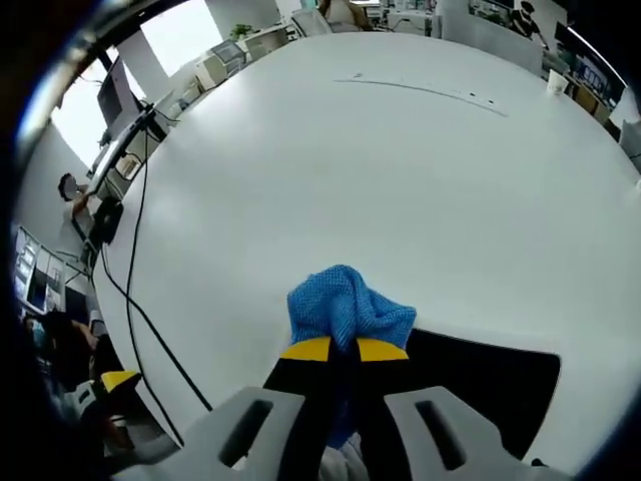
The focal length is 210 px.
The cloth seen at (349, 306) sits 11 cm from the camera.
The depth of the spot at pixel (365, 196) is 18 cm.
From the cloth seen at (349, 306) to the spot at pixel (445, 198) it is 13 cm.
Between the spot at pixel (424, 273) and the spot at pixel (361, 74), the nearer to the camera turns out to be the spot at pixel (424, 273).
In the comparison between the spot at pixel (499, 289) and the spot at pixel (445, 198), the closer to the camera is the spot at pixel (499, 289).
